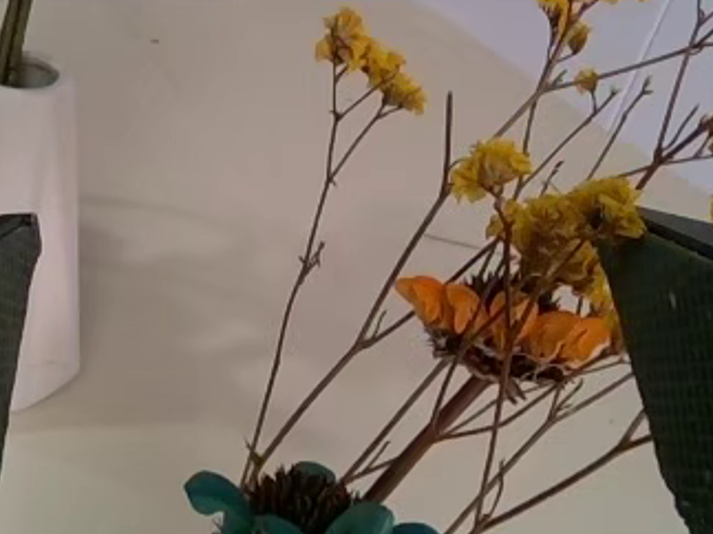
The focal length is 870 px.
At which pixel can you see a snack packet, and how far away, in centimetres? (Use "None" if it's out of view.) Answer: None
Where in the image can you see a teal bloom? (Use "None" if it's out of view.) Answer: column 305, row 521
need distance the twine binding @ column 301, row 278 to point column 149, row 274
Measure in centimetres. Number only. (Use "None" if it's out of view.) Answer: None
